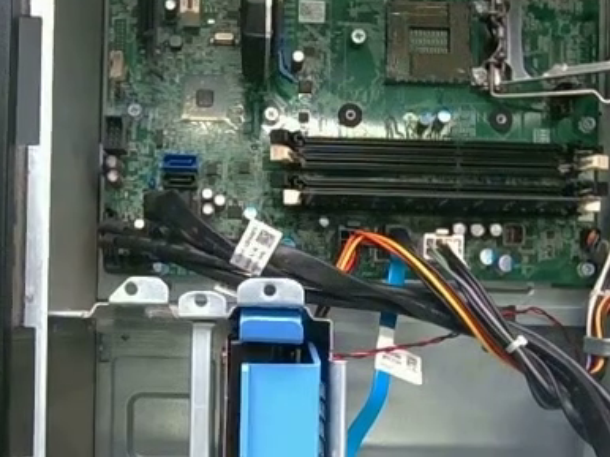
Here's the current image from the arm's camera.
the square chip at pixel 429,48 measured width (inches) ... 1.6
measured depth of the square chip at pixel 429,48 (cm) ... 30.7
